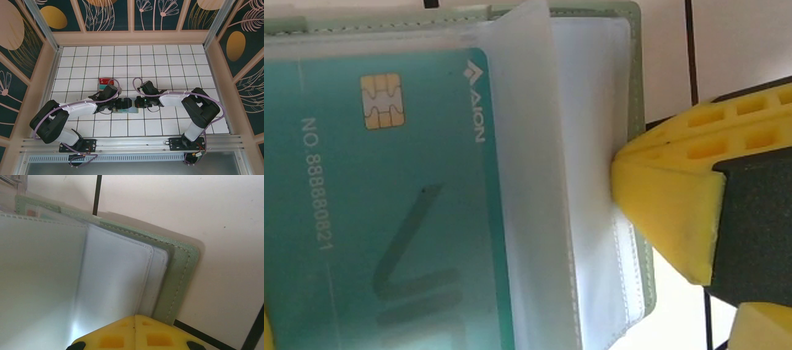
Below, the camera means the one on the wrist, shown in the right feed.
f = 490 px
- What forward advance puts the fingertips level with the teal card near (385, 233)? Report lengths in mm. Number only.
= 17
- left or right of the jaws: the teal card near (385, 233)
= left
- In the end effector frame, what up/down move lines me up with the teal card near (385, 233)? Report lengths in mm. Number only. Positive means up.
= 9
